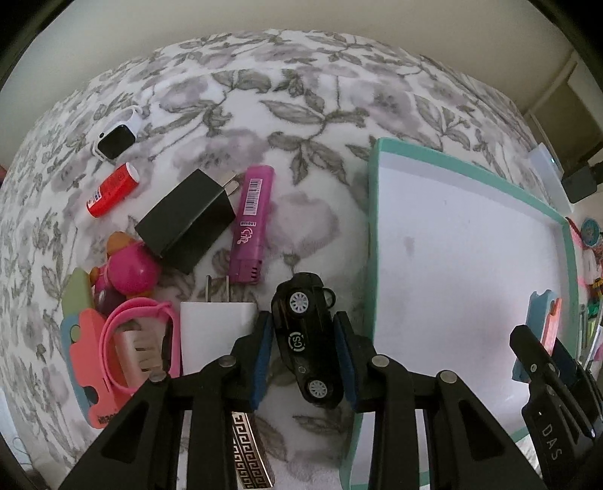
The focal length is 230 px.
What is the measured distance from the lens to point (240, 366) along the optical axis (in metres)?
0.07

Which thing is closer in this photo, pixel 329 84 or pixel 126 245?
pixel 126 245

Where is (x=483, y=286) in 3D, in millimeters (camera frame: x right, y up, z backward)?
(145, -22, -141)

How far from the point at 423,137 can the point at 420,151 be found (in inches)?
2.45

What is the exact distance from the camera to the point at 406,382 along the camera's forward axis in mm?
63

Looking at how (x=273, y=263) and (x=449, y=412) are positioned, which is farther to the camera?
(x=273, y=263)

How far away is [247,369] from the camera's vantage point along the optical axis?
0.245ft

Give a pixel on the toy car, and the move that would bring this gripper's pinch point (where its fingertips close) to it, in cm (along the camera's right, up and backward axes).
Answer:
(307, 341), offset (0.3, -0.2, 3.2)

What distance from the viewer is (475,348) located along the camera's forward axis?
12.9 cm

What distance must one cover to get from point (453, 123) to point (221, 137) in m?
0.23

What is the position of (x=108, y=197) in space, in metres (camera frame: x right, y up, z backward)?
(-0.156, 0.050, -0.135)

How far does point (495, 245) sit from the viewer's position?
0.489ft

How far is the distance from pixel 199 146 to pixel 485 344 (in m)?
0.28

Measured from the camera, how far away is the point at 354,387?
0.07 meters

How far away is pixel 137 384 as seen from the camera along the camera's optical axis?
3.63 inches

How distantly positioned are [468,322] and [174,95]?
13.32 inches

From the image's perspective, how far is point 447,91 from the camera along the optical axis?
20.2 cm

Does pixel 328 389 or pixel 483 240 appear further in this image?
pixel 483 240
